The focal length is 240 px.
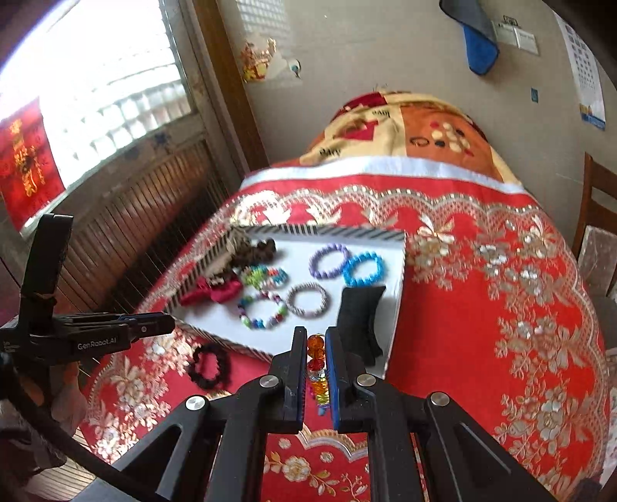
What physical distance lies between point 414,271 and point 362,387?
11.23 inches

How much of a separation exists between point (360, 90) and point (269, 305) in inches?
27.86

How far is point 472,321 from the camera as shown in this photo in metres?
0.241

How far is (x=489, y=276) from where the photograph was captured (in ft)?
0.911

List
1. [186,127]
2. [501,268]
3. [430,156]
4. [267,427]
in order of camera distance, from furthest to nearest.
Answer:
[186,127], [430,156], [501,268], [267,427]

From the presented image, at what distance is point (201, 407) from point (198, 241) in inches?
21.23

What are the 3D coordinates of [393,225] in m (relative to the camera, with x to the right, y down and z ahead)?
(0.150, -0.088, 0.404)

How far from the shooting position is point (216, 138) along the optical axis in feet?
2.242

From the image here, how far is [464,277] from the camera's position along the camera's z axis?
0.950 feet

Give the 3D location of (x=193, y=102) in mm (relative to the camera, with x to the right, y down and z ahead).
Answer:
(-382, -556, 555)

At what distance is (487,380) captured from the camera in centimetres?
18.6

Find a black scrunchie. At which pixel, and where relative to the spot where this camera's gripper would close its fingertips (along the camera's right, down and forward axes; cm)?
[208,365], offset (-13.9, 8.6, 15.3)

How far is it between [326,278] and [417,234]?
179mm

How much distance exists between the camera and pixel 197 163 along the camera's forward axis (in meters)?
0.643

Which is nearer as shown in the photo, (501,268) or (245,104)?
(501,268)

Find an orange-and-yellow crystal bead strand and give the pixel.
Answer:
(317,370)

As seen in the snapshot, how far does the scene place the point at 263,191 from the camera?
0.546 metres

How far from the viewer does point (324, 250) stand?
0.383 m
